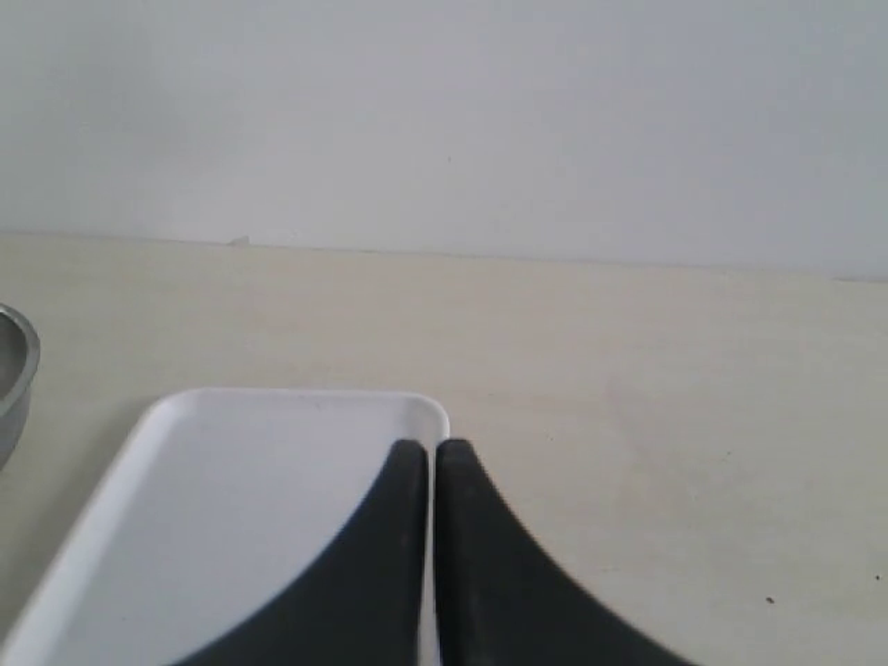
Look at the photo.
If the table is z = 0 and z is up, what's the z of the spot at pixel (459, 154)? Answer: 112 millimeters
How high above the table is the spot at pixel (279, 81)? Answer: 174 millimeters
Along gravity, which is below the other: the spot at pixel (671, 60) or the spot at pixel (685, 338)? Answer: The spot at pixel (685, 338)
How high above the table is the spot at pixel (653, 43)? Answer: 220 millimeters
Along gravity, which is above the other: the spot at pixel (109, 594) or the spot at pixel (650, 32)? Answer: The spot at pixel (650, 32)
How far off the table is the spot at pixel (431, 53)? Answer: 205 millimeters
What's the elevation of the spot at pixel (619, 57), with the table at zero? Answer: 207 millimeters
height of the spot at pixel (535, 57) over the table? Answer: 205 millimeters
